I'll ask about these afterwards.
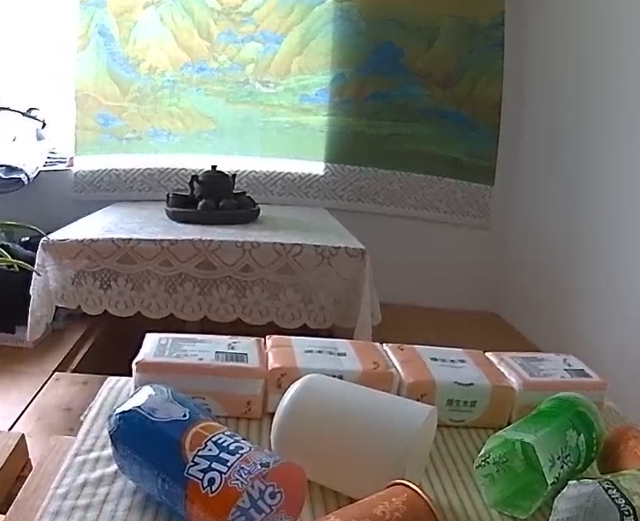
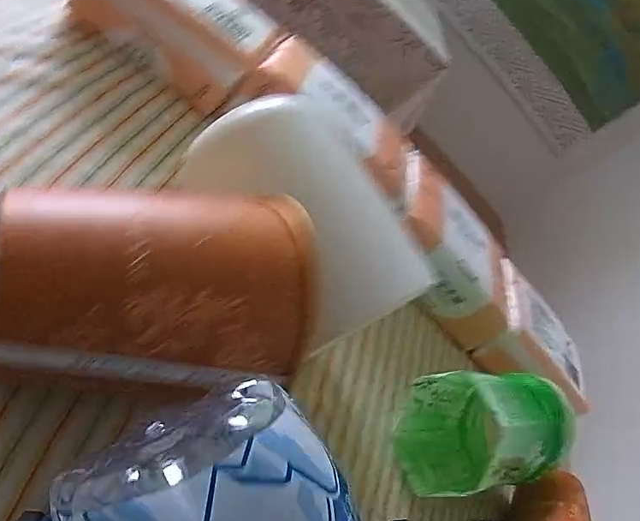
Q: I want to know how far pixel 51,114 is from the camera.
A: About 21.0 cm from the camera.
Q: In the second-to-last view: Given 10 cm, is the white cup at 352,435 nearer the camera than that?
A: No
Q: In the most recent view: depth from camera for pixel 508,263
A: Pixel 508,263 sits about 40.2 cm away.
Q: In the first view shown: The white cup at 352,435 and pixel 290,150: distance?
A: That's roughly 153.6 cm.
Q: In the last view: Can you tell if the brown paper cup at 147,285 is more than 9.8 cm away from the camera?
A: Yes
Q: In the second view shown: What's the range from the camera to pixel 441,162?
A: It's roughly 168.0 cm from the lens.
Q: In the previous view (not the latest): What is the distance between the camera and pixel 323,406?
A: I'd estimate 33.0 cm.
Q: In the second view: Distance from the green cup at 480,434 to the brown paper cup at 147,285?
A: Somewhere around 17.0 cm.
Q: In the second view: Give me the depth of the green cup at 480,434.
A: Roughly 22.5 cm from the viewpoint.
